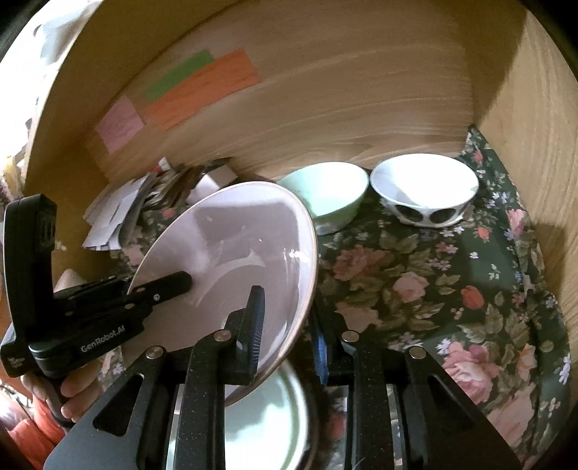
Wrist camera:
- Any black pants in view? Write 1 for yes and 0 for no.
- 0
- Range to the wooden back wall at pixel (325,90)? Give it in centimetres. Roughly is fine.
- I'd say 26 centimeters.
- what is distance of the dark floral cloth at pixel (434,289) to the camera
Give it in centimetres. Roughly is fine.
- 18 centimeters, roughly.
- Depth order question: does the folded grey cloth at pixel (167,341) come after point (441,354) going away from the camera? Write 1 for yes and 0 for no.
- The camera can't see the folded grey cloth from here.
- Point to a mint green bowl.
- (325,192)
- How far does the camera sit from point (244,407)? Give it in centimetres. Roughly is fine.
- 16 centimeters from the camera.
